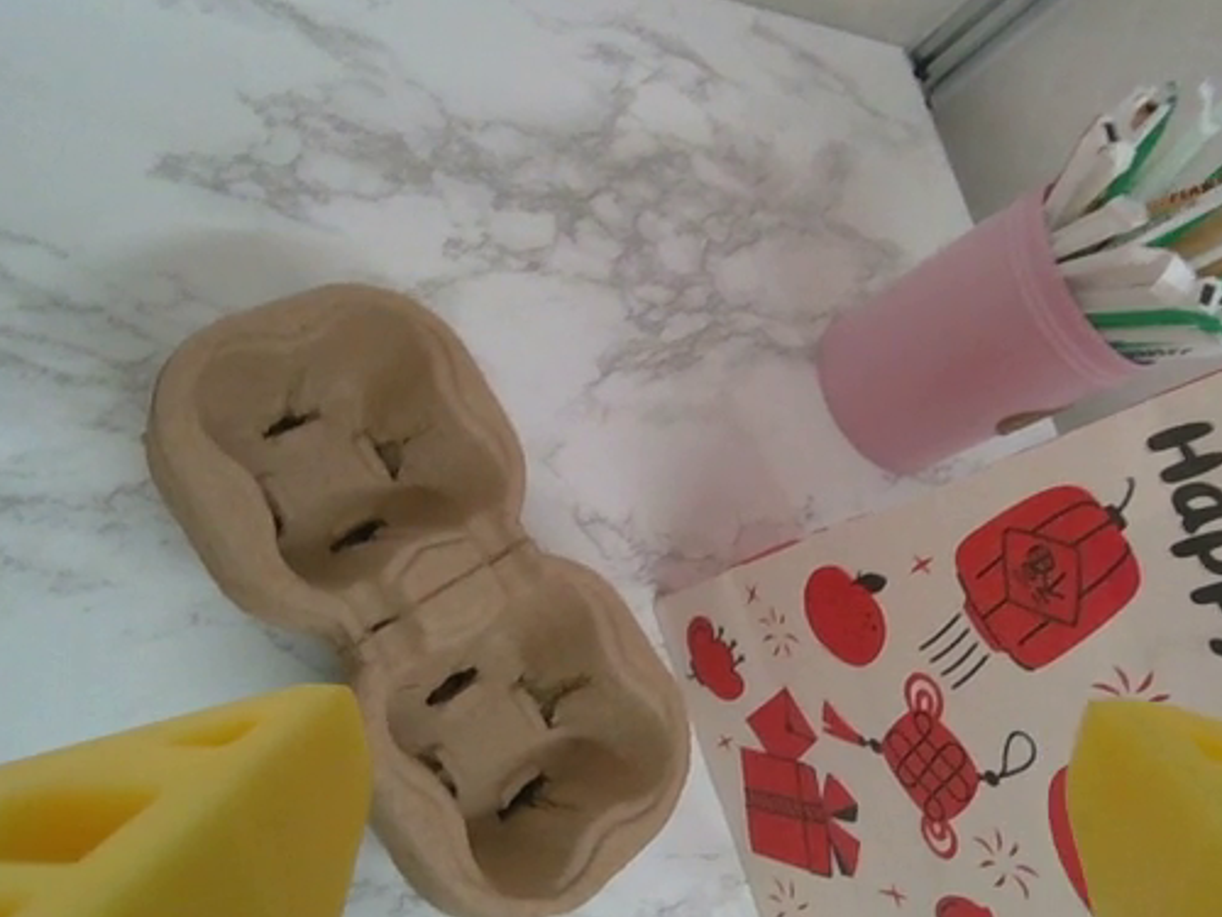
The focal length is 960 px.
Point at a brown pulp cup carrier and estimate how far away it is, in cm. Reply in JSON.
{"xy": [333, 448], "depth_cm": 34.2}
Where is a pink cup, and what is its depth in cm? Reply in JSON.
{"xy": [973, 348], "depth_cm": 47.9}
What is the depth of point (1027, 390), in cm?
48.0
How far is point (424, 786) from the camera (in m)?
0.28
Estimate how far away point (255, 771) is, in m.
0.07
